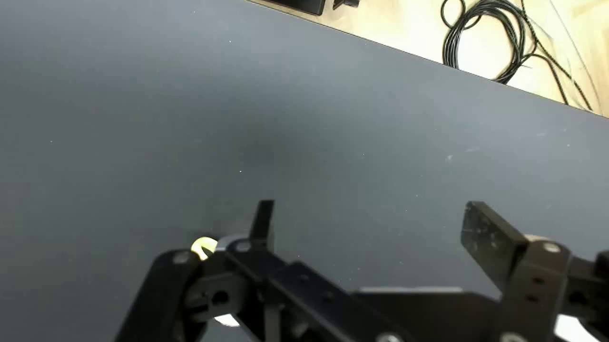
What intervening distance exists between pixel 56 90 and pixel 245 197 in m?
0.267

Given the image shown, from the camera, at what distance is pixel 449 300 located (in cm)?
9.3

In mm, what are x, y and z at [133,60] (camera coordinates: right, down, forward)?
(-213, -138, 429)

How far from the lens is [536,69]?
149.2cm

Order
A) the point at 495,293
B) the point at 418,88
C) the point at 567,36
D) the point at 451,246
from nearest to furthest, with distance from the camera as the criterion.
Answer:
the point at 418,88 < the point at 451,246 < the point at 495,293 < the point at 567,36

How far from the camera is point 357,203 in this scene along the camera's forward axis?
0.522 metres

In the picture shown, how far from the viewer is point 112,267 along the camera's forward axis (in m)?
0.499

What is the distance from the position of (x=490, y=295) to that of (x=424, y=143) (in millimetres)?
312

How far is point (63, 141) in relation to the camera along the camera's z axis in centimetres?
44.4

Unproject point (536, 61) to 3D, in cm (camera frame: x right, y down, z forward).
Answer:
(97.8, -47.4, 148.4)

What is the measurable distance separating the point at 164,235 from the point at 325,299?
46.4cm

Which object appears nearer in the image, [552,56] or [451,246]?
[451,246]

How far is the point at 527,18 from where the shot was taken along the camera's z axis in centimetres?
142.1

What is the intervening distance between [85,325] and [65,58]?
379mm

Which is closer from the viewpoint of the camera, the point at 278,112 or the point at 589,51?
the point at 278,112

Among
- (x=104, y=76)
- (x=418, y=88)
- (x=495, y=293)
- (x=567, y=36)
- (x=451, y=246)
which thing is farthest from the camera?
(x=567, y=36)

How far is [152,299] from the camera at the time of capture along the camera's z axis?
9.0 cm

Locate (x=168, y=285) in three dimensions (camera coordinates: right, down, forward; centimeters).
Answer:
(-3.7, 3.1, 9.5)

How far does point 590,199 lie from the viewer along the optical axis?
57.5cm

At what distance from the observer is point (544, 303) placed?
3.29 inches

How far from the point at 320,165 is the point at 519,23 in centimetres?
139.4

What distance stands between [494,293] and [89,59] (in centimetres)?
70.7
